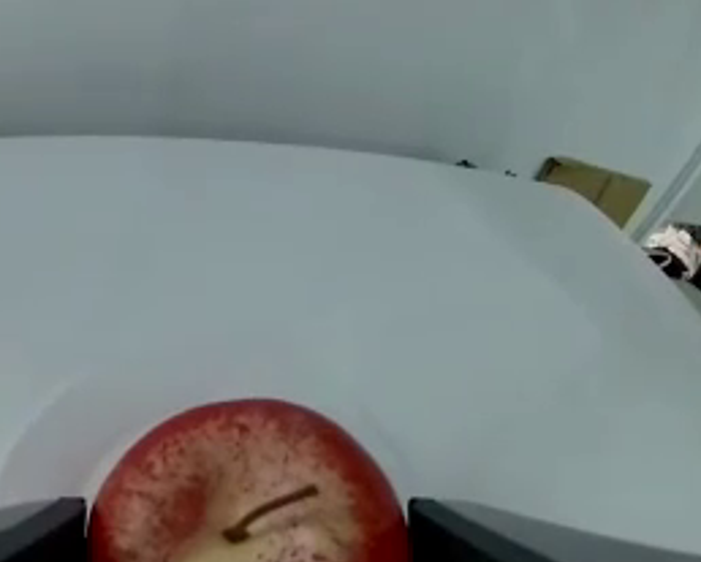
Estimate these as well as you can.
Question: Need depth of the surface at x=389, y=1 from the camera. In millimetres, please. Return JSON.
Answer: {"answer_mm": 434}

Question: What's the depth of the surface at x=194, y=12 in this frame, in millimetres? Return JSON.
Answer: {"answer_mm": 339}

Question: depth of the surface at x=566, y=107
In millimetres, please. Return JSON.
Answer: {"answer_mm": 715}

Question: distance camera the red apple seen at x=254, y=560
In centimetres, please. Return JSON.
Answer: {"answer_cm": 7.0}

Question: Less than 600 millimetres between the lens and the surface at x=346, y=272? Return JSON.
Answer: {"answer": true}

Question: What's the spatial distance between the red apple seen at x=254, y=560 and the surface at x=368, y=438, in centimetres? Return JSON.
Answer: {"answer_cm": 11.1}

